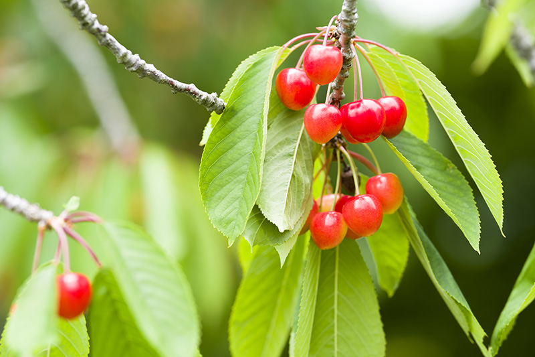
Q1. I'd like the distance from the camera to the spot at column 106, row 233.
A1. The camera is 322 millimeters from the spot at column 106, row 233.

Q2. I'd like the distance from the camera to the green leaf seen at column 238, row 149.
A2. The camera is 336 millimeters from the green leaf seen at column 238, row 149.

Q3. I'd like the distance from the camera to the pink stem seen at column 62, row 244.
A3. The camera is 332 millimeters from the pink stem seen at column 62, row 244.

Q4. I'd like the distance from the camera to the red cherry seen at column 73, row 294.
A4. The camera is 308 millimeters from the red cherry seen at column 73, row 294.

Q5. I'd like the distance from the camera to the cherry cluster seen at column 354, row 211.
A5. The camera is 340 millimeters from the cherry cluster seen at column 354, row 211.

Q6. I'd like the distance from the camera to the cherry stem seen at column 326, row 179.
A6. The camera is 370 millimeters from the cherry stem seen at column 326, row 179.

